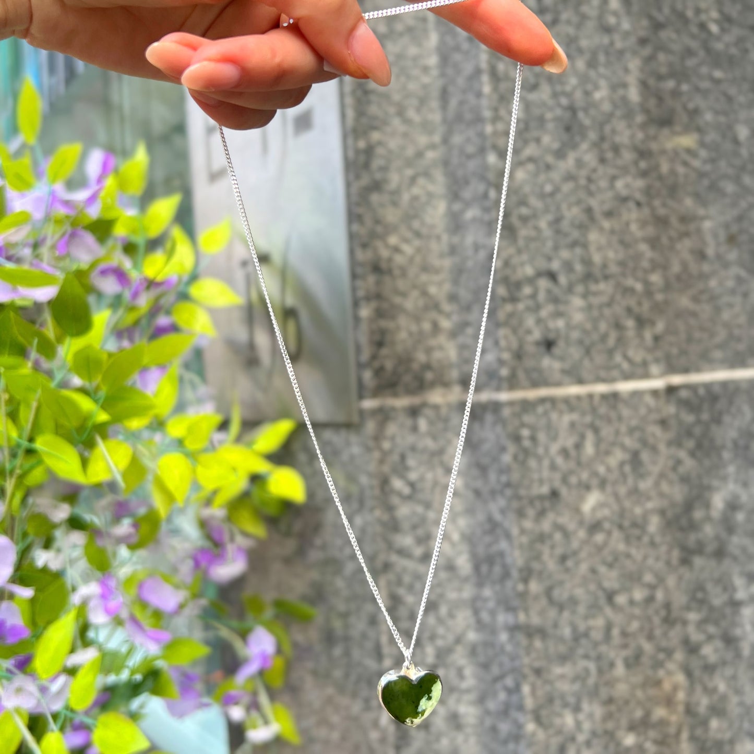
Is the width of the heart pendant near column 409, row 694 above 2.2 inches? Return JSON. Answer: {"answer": false}
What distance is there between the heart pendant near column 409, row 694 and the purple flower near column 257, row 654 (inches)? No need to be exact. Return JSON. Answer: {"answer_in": 9}
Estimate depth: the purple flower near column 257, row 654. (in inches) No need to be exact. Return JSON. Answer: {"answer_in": 26}
